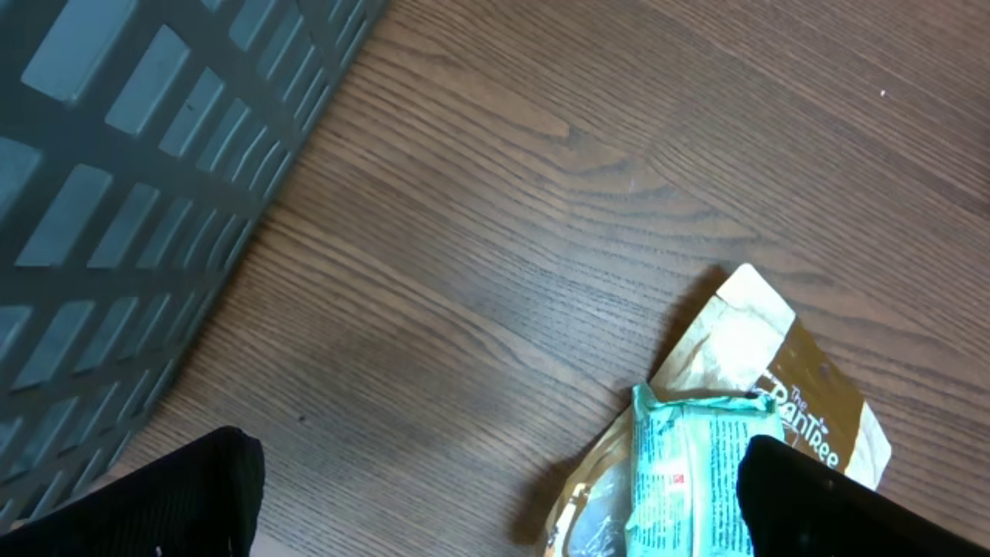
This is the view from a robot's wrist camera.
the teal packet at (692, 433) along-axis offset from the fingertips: 0.120 metres.
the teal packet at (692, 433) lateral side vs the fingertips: Right.
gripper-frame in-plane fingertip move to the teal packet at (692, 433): Right: 0.098 metres, down: 0.107 metres.
